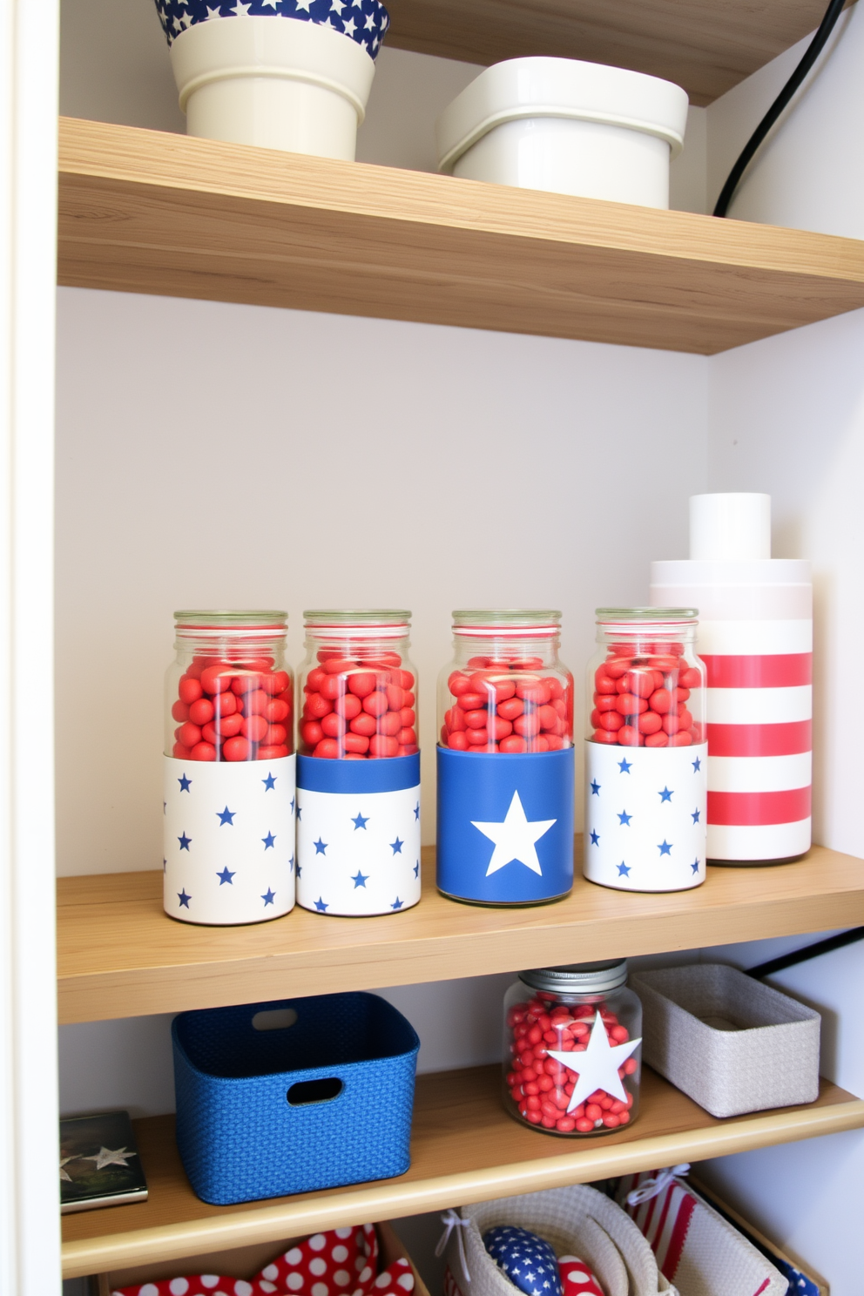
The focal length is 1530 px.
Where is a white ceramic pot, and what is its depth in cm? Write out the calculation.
Pixel: (565, 129)
Edge pixels: (438, 124), (682, 136)
Span in the image = √((682 − 438)² + (136 − 124)²) = 244 px
Actual span ≈ 16.0 cm
Distance = focal length × actual span / span in the image = 1530 × 16.0 / 244 = 100.3 cm
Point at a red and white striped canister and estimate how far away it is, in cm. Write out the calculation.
Pixel: (749, 677)
Edge pixels: (731, 496), (770, 858)
Span in the image = √((770 − 731)² + (858 − 496)²) = 364 px
Actual span ≈ 26.4 cm
Distance = focal length × actual span / span in the image = 1530 × 26.4 / 364 = 111.0 cm
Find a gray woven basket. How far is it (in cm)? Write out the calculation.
Pixel: (728, 1038)
Edge pixels: (630, 982), (818, 1083)
Span in the image = √((818 − 630)² + (1083 − 982)²) = 213 px
Actual span ≈ 15.7 cm
Distance = focal length × actual span / span in the image = 1530 × 15.7 / 213 = 112.8 cm
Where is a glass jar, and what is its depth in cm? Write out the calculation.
Pixel: (229, 770)
Edge pixels: (227, 923), (229, 612)
Span in the image = √((229 − 227)² + (923 − 612)²) = 311 px
Actual span ≈ 19.8 cm
Distance = focal length × actual span / span in the image = 1530 × 19.8 / 311 = 97.4 cm
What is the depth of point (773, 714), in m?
1.098
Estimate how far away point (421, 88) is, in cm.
118.0
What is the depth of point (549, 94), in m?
0.984
